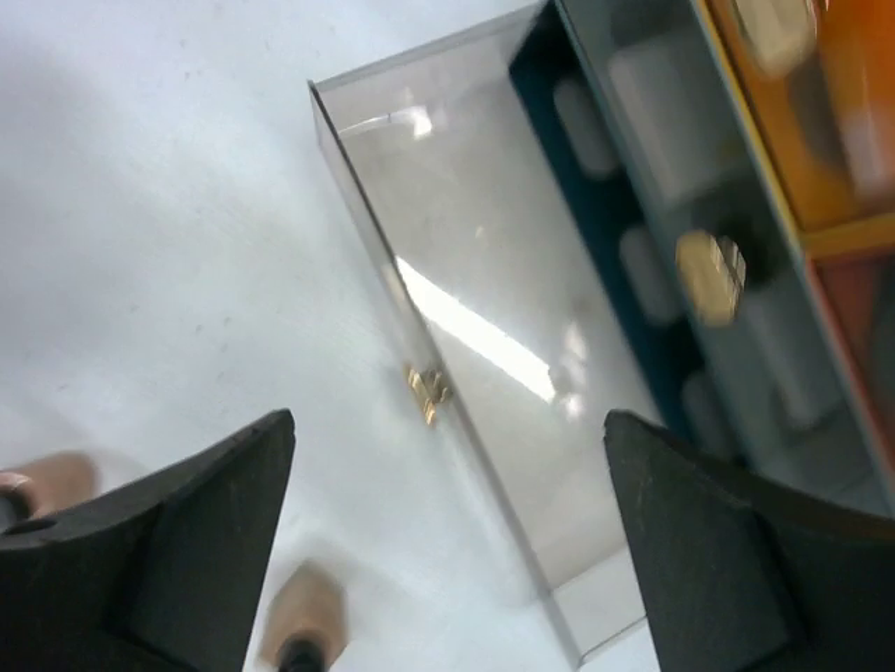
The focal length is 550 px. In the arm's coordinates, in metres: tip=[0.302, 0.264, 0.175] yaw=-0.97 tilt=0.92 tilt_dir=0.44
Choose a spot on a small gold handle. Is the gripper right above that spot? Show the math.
Small gold handle: at (427, 384)
Spot straight below the gripper: (385, 398)
Error right in the image ≈ 0.020 m
Error up in the image ≈ 0.008 m
Image right, in the arm's axes = (cos(yaw), sin(yaw)) = (cos(-0.97), sin(-0.97)) = (0.565, -0.825)
Image up, in the arm's axes = (-sin(yaw), cos(yaw)) = (0.825, 0.565)
Move = error right * image right + error up * image up = 0.020 * (0.565, -0.825) + 0.008 * (0.825, 0.565) = (0.018, -0.012) m
New position = tip + move = (0.302, 0.264) + (0.018, -0.012) = (0.320, 0.252) m
Distance to move = sqrt(0.018^2 + (-0.012)^2) = 0.022 m
Lined up (within 0.02 m)? 0.022 >= 0.02, so no
